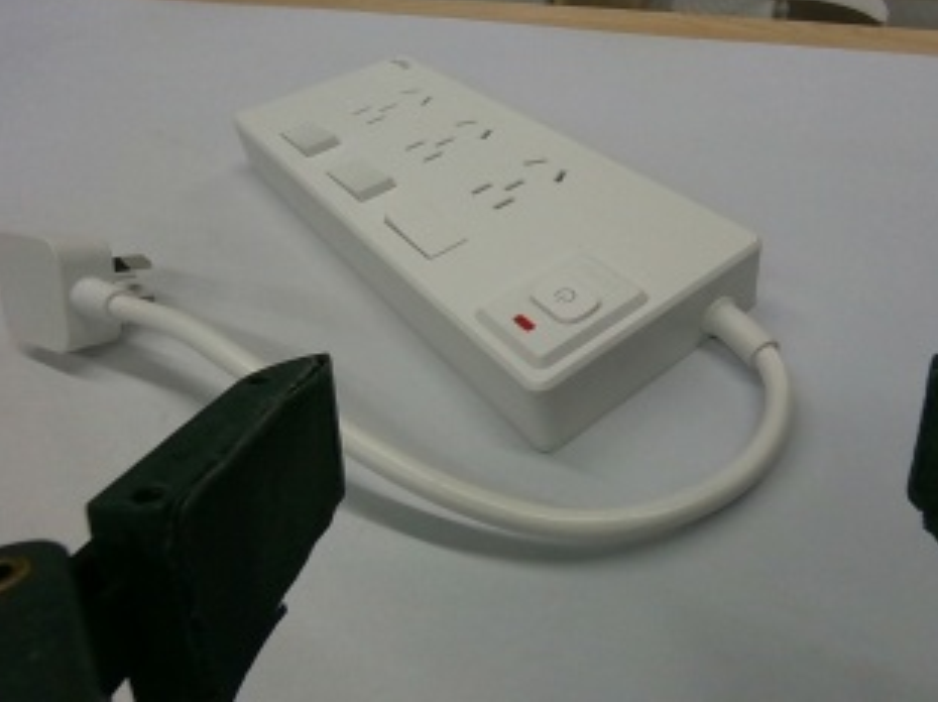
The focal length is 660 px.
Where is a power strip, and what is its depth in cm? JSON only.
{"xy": [546, 261], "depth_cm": 18.9}
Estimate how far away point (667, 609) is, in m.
0.140
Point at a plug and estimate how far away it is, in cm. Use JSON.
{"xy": [43, 264], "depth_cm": 19.3}
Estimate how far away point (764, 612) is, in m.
0.138
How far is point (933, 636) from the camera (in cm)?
13.2
